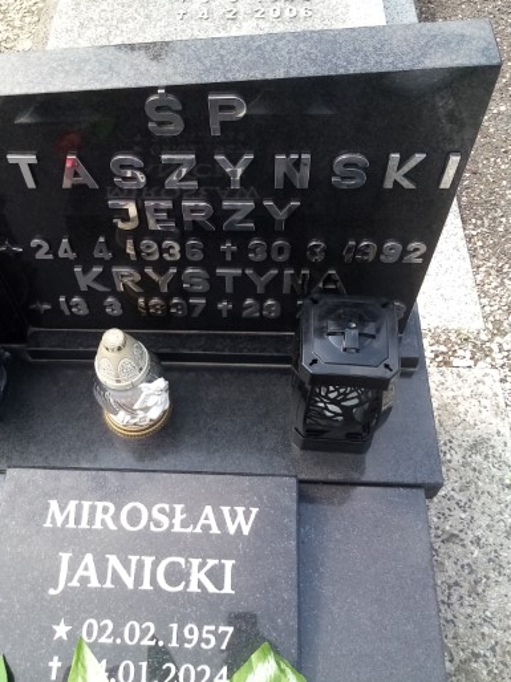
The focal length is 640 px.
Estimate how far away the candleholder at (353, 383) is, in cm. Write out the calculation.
Opposite edges: (348, 297), (348, 452)
Actual size ≈ 20.7 cm
Apparent size = 452 - 297 = 155 px
Depth = focal length × actual size / apparent size = 640 × 20.7 / 155 = 85.5 cm
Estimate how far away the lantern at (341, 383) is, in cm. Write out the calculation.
Opposite edges: (348, 297), (348, 451)
Actual size ≈ 20.6 cm
Apparent size = 451 - 297 = 154 px
Depth = focal length × actual size / apparent size = 640 × 20.6 / 154 = 85.6 cm
